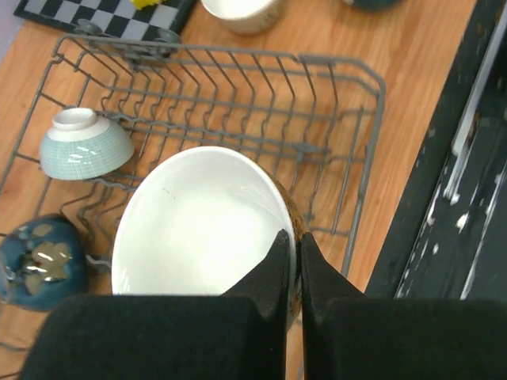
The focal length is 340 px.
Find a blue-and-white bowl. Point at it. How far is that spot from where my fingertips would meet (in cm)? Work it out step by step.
Where the fingertips would meet: at (295, 236), depth: about 14.9 cm
Blue-and-white bowl: at (87, 144), depth: about 41.3 cm
Forward = object depth - fingertip depth = 41.3 - 14.9 = 26.4 cm
Right of the fingertips: about -25.5 cm
Down from the fingertips: about -7.8 cm
Distance = sqrt(forward^2 + right^2 + down^2) = sqrt(26.4^2 + (-25.5)^2 + (-7.8)^2) = 37.5 cm
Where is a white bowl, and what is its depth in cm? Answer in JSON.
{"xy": [206, 215], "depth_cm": 18.8}
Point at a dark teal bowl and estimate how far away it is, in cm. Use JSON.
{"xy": [38, 257], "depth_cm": 37.2}
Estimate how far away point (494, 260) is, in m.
0.368
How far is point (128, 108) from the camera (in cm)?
51.3
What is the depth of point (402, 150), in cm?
41.7
